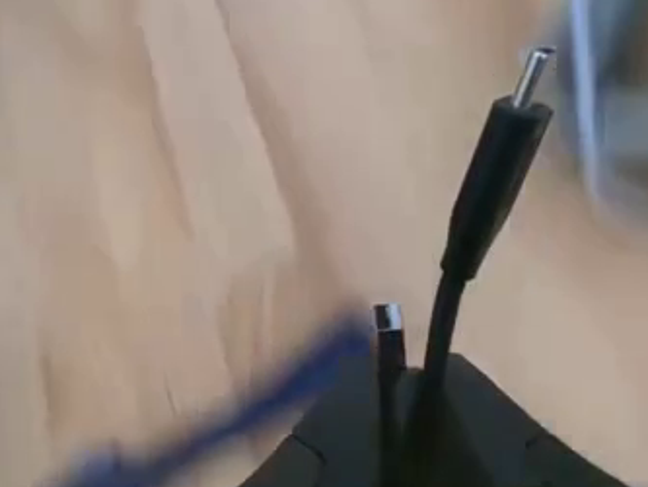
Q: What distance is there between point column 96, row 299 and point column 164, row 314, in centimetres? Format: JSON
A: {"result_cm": 4.0}
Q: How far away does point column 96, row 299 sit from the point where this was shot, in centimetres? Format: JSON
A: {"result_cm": 30.3}
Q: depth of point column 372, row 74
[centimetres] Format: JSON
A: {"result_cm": 30.1}
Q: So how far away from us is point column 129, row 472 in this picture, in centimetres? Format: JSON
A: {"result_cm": 26.3}
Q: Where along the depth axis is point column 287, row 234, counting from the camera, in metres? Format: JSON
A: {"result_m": 0.283}
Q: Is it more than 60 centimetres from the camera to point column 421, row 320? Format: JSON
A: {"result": false}
